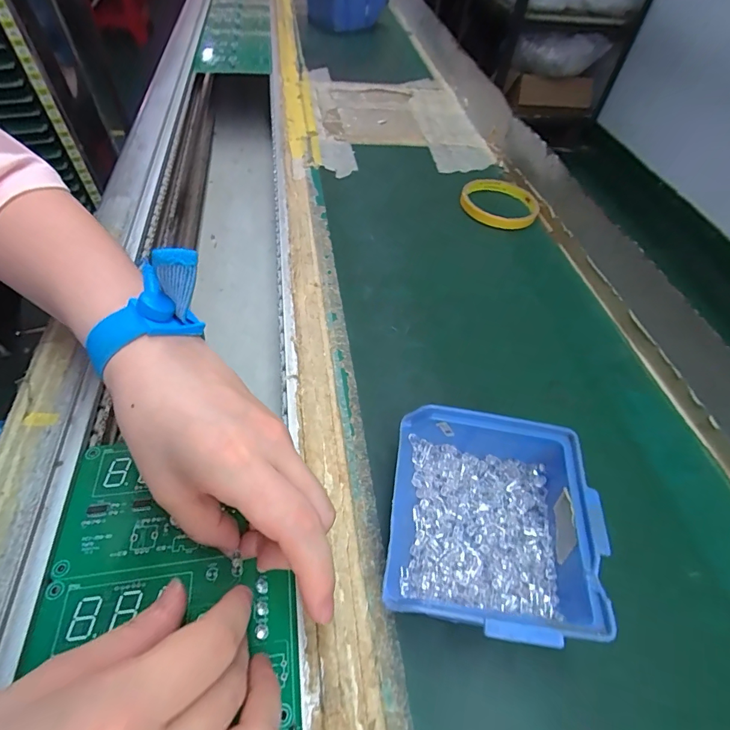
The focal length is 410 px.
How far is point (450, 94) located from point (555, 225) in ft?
1.35

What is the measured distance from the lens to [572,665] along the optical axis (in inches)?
7.94

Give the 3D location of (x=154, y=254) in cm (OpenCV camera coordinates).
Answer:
(-9.5, -5.0, 18.6)

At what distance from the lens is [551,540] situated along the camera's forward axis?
0.22m

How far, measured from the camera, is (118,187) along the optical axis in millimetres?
427

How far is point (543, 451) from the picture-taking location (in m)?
0.23

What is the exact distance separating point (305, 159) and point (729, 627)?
53.7 centimetres

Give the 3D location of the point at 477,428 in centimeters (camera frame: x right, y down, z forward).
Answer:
(6.3, 3.6, 23.2)

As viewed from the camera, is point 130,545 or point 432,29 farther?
point 432,29

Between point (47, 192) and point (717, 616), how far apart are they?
450mm

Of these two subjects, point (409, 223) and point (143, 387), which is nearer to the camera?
point (143, 387)

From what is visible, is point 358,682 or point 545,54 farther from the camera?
point 545,54

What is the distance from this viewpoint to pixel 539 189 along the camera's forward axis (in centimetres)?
48.0

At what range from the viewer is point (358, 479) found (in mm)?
246

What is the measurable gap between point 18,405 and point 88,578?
0.406ft

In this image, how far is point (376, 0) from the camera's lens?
0.87m

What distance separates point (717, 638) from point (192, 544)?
0.28 metres

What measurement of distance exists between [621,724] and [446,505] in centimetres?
11.9

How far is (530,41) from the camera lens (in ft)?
7.16

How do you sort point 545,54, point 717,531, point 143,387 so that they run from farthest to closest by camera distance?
1. point 545,54
2. point 717,531
3. point 143,387

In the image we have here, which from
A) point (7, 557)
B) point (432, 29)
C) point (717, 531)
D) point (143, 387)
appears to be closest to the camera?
point (143, 387)

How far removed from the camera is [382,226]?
16.59 inches

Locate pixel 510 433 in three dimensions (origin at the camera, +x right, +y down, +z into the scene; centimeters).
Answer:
(8.2, 3.8, 23.1)
